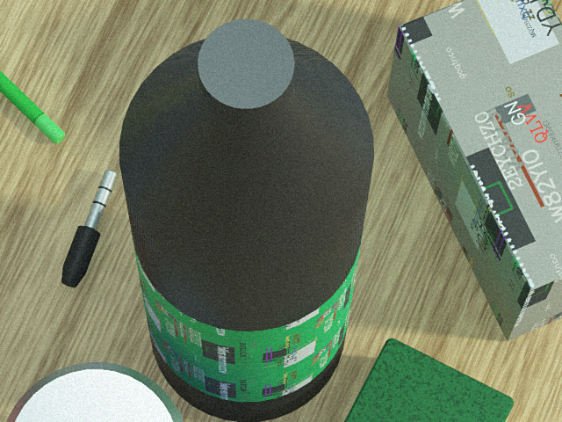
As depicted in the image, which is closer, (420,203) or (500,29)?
(500,29)

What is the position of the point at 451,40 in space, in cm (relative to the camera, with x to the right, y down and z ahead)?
(7.3, -7.3, 90.9)

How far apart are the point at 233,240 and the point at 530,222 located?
21.1 centimetres

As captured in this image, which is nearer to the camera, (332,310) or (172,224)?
(172,224)

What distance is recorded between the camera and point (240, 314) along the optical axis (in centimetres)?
77.0

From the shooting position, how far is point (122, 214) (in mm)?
970

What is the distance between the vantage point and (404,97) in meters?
0.955

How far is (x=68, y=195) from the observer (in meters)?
0.973

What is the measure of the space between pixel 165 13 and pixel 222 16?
0.027 meters

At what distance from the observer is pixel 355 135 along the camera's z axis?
721 mm

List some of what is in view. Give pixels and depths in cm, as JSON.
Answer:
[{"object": "plug", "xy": [87, 234], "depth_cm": 95.5}]

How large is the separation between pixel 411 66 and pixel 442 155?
4.2 cm

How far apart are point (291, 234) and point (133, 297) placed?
0.846ft

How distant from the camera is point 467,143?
89.4 centimetres

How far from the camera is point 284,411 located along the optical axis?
93.3 centimetres

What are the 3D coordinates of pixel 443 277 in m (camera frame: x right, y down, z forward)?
(0.073, 0.030, 0.963)

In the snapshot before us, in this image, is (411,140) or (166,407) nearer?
(166,407)

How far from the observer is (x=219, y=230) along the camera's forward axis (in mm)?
707
